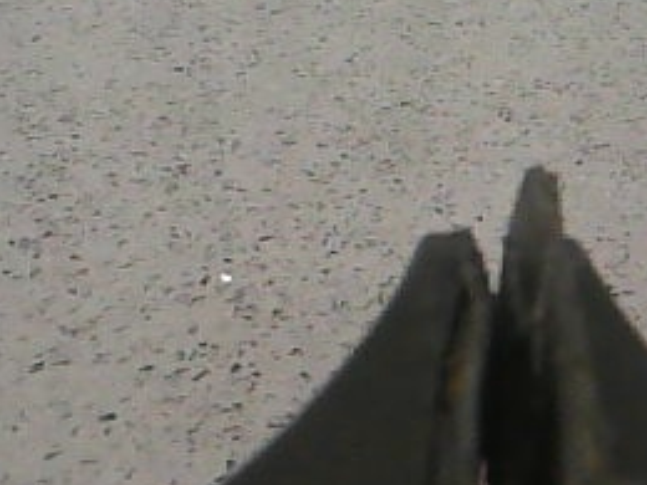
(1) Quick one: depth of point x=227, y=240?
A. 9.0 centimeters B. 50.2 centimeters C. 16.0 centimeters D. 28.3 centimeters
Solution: D
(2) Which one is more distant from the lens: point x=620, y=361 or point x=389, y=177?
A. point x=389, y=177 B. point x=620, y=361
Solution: A
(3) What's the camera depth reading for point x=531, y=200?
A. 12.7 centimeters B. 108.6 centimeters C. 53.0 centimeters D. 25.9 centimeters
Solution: A
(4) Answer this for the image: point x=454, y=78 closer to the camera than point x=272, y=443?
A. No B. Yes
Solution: A
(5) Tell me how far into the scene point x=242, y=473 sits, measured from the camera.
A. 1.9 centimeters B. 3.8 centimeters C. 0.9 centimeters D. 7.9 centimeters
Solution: D
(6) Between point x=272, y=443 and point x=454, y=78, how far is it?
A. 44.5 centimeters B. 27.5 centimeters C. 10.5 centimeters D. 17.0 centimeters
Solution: B
